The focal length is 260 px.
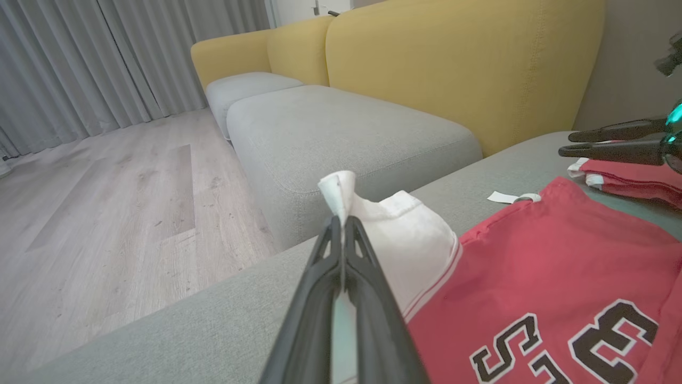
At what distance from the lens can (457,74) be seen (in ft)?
2.432

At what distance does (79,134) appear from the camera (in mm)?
2607

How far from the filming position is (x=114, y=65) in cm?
251.6

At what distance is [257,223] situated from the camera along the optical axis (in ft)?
3.388

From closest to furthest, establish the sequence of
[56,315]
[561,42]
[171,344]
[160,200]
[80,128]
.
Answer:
[171,344] < [561,42] < [56,315] < [160,200] < [80,128]

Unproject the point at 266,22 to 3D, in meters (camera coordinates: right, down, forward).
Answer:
(-0.867, -2.121, 2.993)

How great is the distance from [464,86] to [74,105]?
140.69 inches

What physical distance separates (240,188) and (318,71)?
0.833 meters

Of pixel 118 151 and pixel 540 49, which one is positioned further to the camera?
pixel 118 151

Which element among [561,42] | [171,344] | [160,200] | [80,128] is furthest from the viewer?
[80,128]

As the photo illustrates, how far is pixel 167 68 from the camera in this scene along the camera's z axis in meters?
2.744

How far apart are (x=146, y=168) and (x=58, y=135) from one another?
1909 millimetres

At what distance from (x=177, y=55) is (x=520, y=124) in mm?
3347

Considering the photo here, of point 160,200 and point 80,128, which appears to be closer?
point 160,200

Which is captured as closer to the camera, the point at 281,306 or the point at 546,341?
the point at 546,341

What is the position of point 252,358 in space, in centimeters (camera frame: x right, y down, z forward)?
(-7.6, 13.4, 22.1)

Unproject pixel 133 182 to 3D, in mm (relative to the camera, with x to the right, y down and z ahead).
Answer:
(-1232, -123, 1514)

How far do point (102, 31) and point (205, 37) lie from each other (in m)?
0.935

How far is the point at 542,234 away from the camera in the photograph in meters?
0.283

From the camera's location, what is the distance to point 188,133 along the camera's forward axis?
7.386ft

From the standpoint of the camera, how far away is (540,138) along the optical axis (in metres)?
0.580

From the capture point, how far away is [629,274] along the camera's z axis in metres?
0.229

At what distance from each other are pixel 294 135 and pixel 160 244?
2.340 feet
